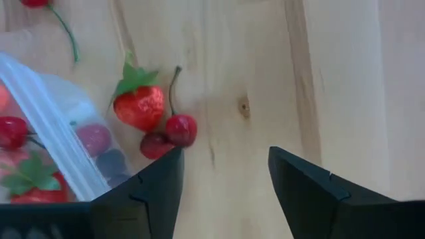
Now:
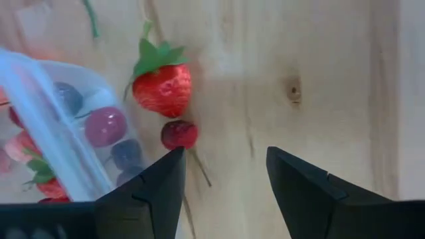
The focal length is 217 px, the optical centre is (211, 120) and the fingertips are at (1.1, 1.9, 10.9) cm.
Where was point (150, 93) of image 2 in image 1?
[130, 108]
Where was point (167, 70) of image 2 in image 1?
[144, 89]
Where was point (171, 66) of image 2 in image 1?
[147, 86]
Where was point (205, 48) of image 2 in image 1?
[174, 72]
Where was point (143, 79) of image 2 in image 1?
[124, 97]
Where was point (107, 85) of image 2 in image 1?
[90, 101]
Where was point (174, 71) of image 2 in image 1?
[150, 90]
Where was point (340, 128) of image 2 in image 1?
[280, 136]
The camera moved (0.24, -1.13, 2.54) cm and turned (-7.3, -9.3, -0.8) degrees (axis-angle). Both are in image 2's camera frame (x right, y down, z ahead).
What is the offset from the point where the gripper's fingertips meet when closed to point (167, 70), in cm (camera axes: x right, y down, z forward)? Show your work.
In image 1: (144, 89)
Lens distortion: small
Without the rotation = (144, 89) rotated by (7.3, 9.3, 0.8) degrees = (180, 61)
Parallax in x = 180 - 167 = 13 px
Pixels from centre = 180 - 211 = -31 px
Depth = (focal length * move right - pixels from centre * move ahead) / parallax = (217 * 0.24 - (-31) * 2.54) / 13 = (52.08 - (-78.74)) / 13 = 130.82 / 13 = 10.1 cm
Right of the camera = (x - centre x) * depth / focal length = (167 - 211) * 10.1 / 217 = -2.0 cm
Down from the camera = (y - centre y) * depth / focal length = (70 - 120) * 10.1 / 217 = -2.3 cm
Offset = (right, down, depth) - fingertips = (-2.0, -2.3, 10.1) - (1.1, 1.9, 10.9) = (-3.1, -4.2, -0.8) cm
Would the fingertips close on that exact spot? no
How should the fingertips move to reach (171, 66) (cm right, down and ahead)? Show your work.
In image 1: (147, 86)
Lens distortion: small
Without the rotation = (147, 86) rotated by (7.3, 9.3, 0.8) degrees = (183, 58)
Parallax in x = 183 - 171 = 12 px
Pixels from centre = 183 - 211 = -28 px
Depth = (focal length * move right - pixels from centre * move ahead) / parallax = (217 * 0.24 - (-28) * 2.54) / 12 = (52.08 - (-71.12)) / 12 = 123.2 / 12 = 10.3 cm
Right of the camera = (x - centre x) * depth / focal length = (171 - 211) * 10.3 / 217 = -1.9 cm
Down from the camera = (y - centre y) * depth / focal length = (66 - 120) * 10.3 / 217 = -2.6 cm
Offset = (right, down, depth) - fingertips = (-1.9, -2.6, 10.3) - (1.1, 1.9, 10.9) = (-3.0, -4.5, -0.6) cm
Would the fingertips close on that exact spot? no
